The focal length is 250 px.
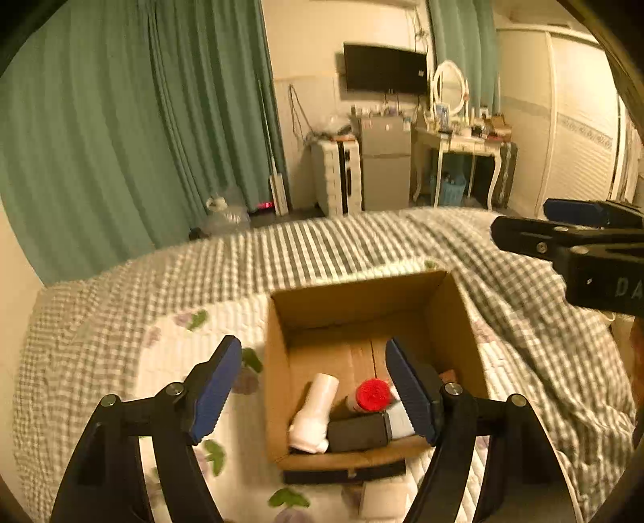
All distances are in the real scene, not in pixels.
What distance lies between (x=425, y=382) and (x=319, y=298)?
0.221 m

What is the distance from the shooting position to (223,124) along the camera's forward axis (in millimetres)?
1671

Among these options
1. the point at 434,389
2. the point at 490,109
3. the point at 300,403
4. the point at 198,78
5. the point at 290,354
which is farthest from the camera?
the point at 490,109

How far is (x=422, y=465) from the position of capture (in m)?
0.220

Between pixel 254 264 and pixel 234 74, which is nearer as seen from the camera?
pixel 254 264

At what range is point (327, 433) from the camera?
9.63 inches

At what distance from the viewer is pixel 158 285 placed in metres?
0.437

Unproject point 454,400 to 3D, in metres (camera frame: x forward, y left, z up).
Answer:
(0.068, -0.049, -0.043)

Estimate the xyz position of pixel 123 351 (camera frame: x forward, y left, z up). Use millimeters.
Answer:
(322, 325, -131)

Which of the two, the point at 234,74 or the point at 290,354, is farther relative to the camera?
the point at 234,74

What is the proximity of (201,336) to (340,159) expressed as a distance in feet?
5.034

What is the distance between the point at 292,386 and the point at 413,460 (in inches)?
7.63

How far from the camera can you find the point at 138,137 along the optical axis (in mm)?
1133

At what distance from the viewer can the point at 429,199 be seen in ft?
6.696

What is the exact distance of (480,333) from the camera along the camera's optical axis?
1.028 feet

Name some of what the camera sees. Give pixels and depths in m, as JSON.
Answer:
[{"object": "bed", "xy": [121, 322], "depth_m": 0.367}, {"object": "white bottle", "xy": [316, 414], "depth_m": 0.255}, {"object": "cardboard box", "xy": [451, 322], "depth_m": 0.267}]

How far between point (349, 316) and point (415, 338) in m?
0.105

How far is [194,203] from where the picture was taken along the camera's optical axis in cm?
198.0
